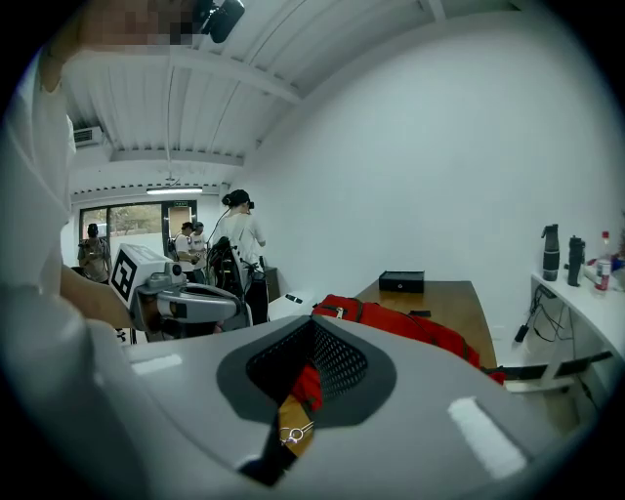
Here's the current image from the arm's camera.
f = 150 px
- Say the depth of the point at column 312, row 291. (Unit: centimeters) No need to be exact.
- 157 centimeters.
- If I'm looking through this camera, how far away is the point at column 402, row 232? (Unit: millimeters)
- 862 millimeters.
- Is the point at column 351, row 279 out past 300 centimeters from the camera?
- No.
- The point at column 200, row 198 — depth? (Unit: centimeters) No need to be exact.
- 350 centimeters.
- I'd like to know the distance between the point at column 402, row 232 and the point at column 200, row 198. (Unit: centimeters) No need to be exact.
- 478 centimeters.
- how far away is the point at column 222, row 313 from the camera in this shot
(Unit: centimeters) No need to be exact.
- 15 centimeters.
